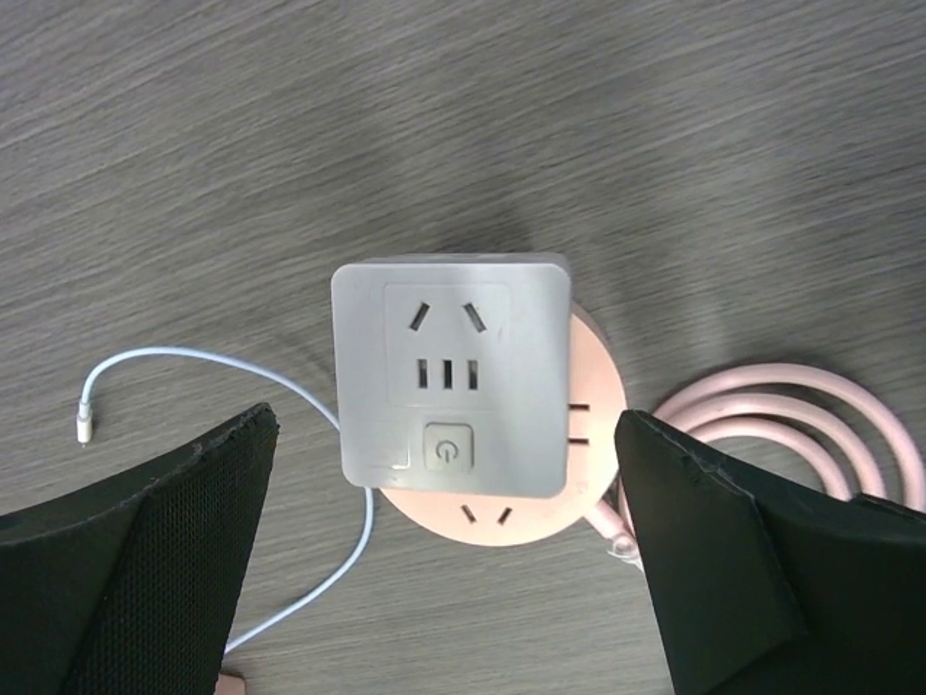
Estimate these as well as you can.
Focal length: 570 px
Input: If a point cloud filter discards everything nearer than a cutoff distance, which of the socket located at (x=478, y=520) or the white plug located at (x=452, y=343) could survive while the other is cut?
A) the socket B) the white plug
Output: A
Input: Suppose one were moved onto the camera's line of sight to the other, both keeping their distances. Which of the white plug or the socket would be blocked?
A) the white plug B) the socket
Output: B
